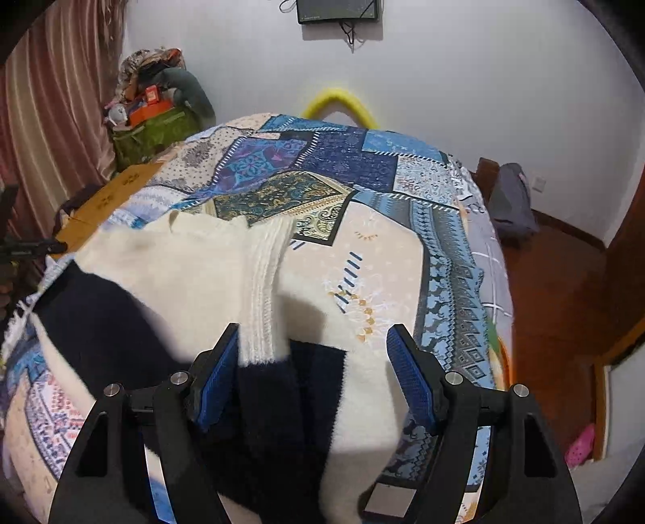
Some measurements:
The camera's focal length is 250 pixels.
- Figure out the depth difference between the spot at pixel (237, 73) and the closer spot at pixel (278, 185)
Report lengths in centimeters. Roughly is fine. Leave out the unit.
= 78
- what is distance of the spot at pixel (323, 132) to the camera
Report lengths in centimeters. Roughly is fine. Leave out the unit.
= 57
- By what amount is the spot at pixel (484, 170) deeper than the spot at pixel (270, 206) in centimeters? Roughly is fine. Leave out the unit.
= 28
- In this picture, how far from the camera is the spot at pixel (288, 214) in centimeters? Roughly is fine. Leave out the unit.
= 28
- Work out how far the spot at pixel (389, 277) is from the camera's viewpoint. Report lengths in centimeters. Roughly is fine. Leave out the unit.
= 21
